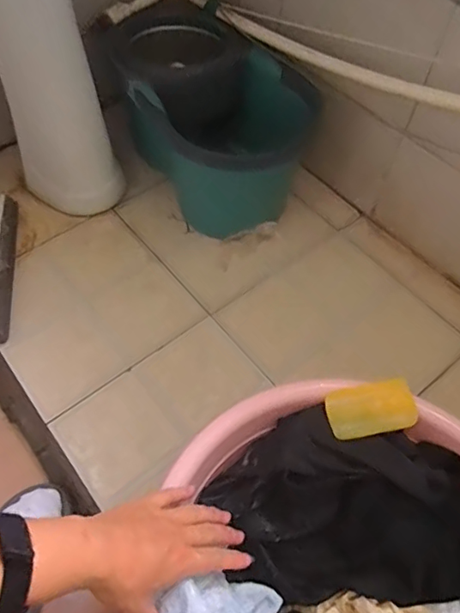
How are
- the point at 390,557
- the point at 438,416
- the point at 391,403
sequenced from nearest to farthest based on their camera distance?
the point at 390,557 → the point at 391,403 → the point at 438,416

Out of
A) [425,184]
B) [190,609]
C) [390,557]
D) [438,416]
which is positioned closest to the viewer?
[190,609]

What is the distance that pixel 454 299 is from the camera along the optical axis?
87.5 cm

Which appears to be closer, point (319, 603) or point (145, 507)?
point (145, 507)

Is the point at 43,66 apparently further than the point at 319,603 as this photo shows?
Yes

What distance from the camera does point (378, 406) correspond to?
0.573 m

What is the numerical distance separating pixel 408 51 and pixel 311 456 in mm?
564

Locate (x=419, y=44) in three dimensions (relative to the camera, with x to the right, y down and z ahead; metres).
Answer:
(0.256, -0.355, 0.703)

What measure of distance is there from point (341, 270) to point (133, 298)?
356mm

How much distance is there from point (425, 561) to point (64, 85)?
78.1 cm

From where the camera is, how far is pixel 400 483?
20.06 inches

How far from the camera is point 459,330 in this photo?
843mm

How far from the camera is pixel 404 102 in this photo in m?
0.773

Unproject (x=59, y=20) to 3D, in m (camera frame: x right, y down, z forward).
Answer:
(-0.237, -0.398, 0.703)

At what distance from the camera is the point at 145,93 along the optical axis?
79.5 centimetres

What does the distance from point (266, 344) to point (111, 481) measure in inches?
12.02

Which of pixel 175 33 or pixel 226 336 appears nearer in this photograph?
pixel 226 336

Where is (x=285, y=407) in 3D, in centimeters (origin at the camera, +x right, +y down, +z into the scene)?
(6.3, 11.5, 59.5)

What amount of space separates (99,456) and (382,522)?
1.276 feet

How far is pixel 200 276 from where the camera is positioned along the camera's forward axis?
34.21 inches

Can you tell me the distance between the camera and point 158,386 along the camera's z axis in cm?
77.7

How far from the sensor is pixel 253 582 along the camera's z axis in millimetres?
526

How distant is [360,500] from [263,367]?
31.4 centimetres
